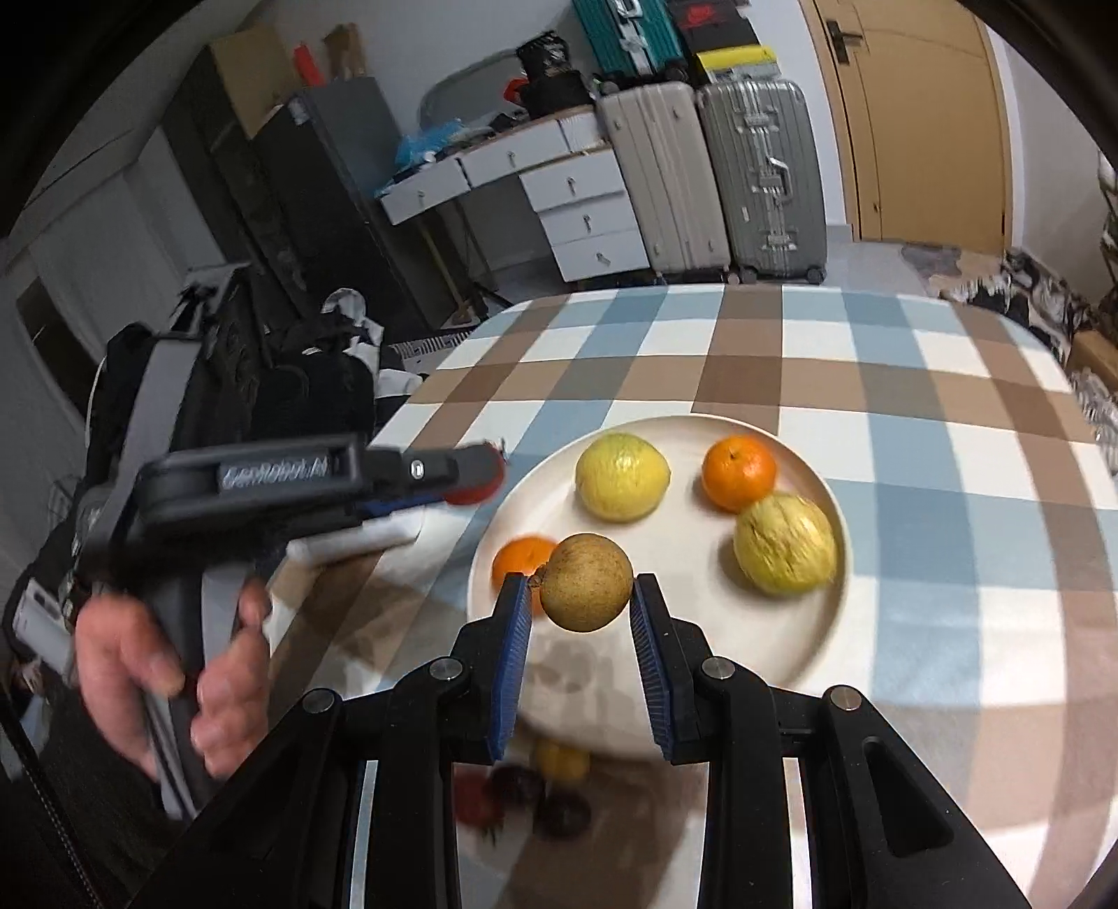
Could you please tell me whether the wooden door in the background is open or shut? Shut
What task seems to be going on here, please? Moving fruit with grippers
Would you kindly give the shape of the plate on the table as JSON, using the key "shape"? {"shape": "round"}
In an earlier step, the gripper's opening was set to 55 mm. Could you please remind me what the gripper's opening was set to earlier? 55 mm
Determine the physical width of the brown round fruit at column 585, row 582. roughly 1.1 inches
